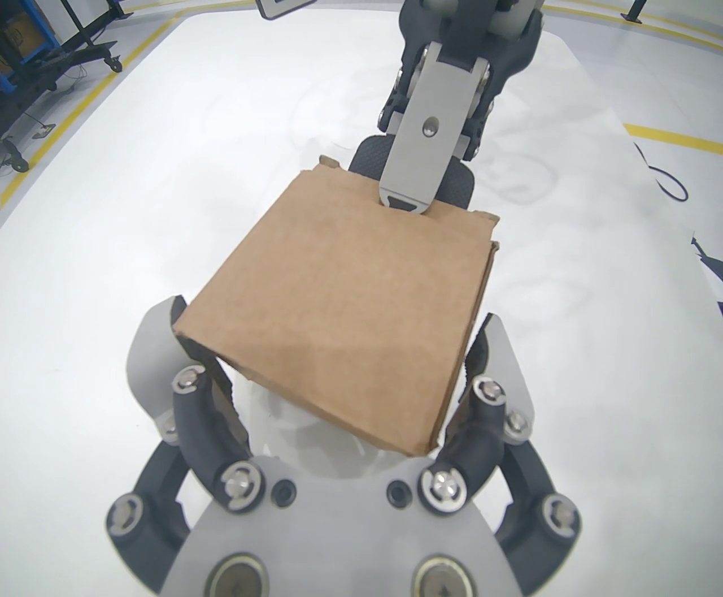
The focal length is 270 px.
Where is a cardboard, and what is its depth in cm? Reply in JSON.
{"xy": [347, 303], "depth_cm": 9.3}
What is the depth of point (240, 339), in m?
0.09
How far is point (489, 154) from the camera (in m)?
0.24
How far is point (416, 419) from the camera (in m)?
0.08
